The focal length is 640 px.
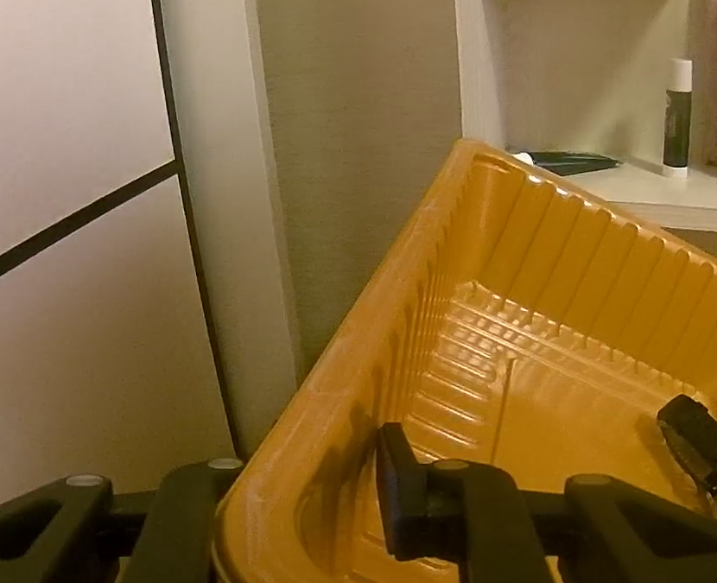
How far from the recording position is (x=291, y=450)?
4.58 inches

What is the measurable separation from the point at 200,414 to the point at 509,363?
0.30m

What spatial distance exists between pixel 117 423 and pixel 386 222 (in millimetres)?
244

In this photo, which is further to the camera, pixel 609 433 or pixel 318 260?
pixel 318 260

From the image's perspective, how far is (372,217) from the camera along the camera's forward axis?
1.593ft

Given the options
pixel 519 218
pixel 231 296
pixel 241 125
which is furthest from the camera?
pixel 231 296

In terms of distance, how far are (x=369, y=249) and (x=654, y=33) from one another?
26.4 cm

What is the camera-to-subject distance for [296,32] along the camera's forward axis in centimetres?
42.8

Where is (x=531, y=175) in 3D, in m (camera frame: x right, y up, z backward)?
(0.085, 0.057, -0.306)

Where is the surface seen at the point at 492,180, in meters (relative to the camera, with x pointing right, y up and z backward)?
(0.066, 0.054, -0.308)

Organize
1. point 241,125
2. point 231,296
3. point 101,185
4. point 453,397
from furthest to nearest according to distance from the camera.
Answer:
1. point 231,296
2. point 241,125
3. point 101,185
4. point 453,397

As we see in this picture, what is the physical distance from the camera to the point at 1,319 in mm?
313

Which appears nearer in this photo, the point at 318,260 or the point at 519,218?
the point at 519,218

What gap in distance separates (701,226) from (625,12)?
147mm

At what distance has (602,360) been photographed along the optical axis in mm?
308

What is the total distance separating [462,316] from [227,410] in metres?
0.31

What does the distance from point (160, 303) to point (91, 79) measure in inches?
6.49

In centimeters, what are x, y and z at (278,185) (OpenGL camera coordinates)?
(-6.1, 8.2, -48.8)

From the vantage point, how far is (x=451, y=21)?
401mm

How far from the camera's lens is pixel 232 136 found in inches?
17.11

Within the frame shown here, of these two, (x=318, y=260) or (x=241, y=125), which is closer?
(x=241, y=125)

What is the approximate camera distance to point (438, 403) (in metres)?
0.24

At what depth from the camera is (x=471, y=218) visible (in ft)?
1.02
